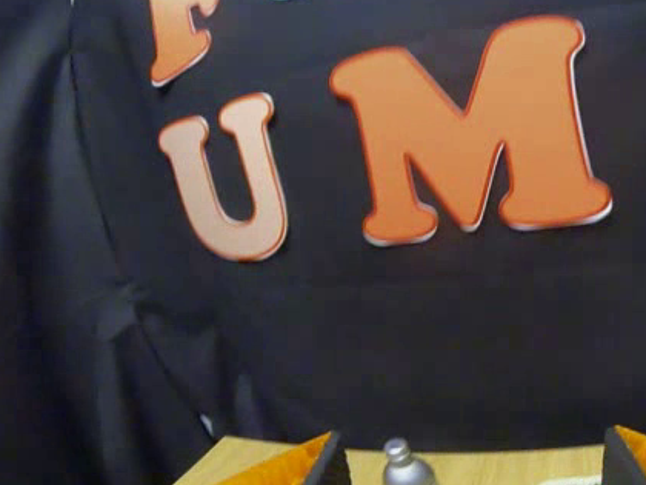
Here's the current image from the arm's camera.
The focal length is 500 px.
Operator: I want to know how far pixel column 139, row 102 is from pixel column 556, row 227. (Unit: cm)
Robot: 84.8 cm.
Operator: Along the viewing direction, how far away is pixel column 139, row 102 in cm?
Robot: 97.3 cm.
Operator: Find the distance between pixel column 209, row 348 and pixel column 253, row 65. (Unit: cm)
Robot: 73.1 cm.
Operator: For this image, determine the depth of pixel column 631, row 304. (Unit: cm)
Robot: 54.9 cm.
